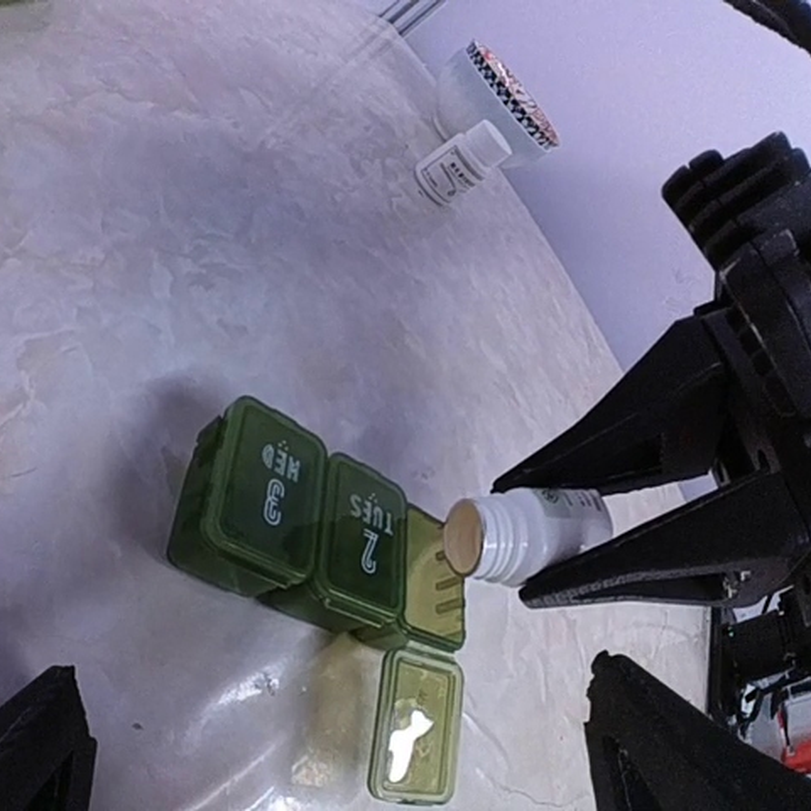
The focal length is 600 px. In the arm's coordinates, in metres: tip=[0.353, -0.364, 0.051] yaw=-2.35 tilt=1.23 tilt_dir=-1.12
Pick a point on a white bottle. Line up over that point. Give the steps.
White bottle: at (502, 536)
Where the gripper would land: (205, 719)
Gap right in the image ≈ 0.057 m
Gap up in the image ≈ 0.046 m
Image right, in the arm's axes = (cos(yaw), sin(yaw)) = (cos(-2.35), sin(-2.35)) = (-0.703, -0.711)
Image up, in the arm's axes = (-sin(yaw), cos(yaw)) = (0.711, -0.703)
Move = gap right · image right + gap up · image up = 0.057 · (-0.703, -0.711) + 0.046 · (0.711, -0.703) = (-0.007, -0.073) m
New position = tip + move = (0.353, -0.364) + (-0.007, -0.073) = (0.346, -0.437) m
Length of the move = √((-0.007)² + (-0.073)²) = 0.073 m
Lined up to begin with (within 0.02 m)? 0.073 ≥ 0.02, so no
